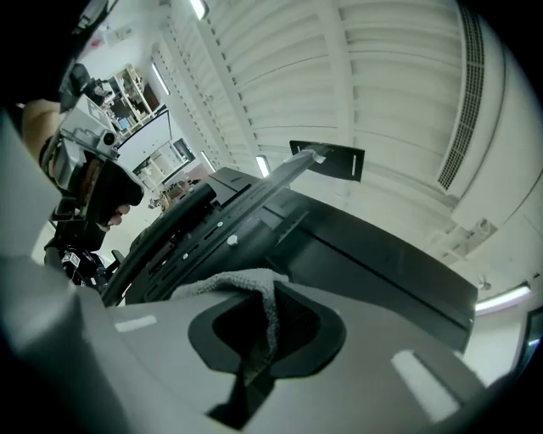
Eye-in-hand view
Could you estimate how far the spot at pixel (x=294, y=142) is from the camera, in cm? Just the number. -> 41.4
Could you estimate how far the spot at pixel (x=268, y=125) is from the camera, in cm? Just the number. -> 174.9
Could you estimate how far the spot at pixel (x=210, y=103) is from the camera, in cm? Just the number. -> 216.5
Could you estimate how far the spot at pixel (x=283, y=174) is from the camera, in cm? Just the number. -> 27.7
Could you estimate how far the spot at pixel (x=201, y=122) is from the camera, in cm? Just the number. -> 309.7
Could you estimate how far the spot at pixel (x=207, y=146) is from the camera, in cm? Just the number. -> 407.1
